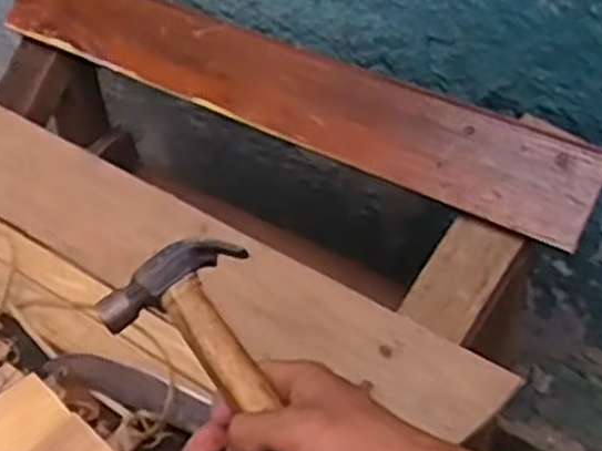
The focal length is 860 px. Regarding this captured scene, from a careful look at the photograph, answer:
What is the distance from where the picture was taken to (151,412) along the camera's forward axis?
0.726 metres

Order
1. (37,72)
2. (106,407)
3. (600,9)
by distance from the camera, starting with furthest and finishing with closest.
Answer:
(37,72) > (106,407) > (600,9)

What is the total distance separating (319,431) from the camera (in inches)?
16.98

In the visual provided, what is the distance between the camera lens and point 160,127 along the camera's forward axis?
1135mm

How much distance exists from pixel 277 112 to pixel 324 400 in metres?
0.396

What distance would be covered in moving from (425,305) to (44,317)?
1.175 feet

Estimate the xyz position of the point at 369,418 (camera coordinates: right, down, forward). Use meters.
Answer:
(0.034, 0.097, 0.441)

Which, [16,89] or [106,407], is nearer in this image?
[106,407]

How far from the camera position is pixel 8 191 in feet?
2.826

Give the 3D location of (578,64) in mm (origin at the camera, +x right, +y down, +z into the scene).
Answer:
(230, -134, 717)

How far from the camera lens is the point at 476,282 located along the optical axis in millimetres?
720

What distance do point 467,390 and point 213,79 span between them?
0.366m

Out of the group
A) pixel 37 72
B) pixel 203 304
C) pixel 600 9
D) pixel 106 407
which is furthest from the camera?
pixel 37 72

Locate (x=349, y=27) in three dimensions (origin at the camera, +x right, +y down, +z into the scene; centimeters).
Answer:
(4.6, -19.0, 81.3)

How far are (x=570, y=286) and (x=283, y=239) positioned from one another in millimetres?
303

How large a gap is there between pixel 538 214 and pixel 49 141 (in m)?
0.478

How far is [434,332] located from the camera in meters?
0.707

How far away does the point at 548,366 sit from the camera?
1018 millimetres

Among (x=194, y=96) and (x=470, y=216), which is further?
(x=194, y=96)

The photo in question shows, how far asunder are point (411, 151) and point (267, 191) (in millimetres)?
388

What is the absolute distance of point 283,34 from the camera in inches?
34.41

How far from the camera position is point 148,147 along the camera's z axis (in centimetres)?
117.0
